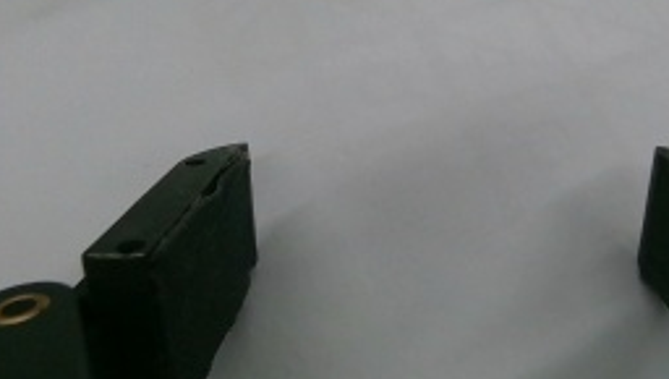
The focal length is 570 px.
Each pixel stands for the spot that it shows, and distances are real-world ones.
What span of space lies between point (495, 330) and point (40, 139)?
9.9 centimetres

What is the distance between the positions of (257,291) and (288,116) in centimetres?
3.7

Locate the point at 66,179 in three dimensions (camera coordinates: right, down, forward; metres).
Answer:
(-0.054, -0.002, 0.120)

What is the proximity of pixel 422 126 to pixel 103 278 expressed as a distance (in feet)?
0.233

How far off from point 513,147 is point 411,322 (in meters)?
0.041

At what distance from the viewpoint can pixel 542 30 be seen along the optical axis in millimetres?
125

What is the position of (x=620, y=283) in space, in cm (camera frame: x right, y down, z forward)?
(5.2, 1.7, 10.0)

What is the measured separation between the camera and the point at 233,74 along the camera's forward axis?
0.127 meters

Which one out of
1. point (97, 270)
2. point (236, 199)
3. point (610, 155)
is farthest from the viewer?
point (610, 155)

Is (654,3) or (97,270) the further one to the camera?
(654,3)

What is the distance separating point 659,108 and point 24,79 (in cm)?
13.9

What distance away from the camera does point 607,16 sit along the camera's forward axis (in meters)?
0.125

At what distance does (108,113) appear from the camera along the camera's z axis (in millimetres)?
126

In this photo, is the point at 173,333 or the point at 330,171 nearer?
the point at 173,333

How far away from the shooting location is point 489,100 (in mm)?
119

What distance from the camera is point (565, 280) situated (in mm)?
101

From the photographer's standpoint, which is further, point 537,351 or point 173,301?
point 537,351

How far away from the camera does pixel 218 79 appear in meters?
0.127

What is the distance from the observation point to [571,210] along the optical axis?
0.106 meters

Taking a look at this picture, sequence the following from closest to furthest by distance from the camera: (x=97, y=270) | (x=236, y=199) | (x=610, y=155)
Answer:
(x=97, y=270) → (x=236, y=199) → (x=610, y=155)

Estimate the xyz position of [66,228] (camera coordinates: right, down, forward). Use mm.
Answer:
(-51, 7, 115)

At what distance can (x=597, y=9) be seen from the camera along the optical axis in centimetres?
12.7
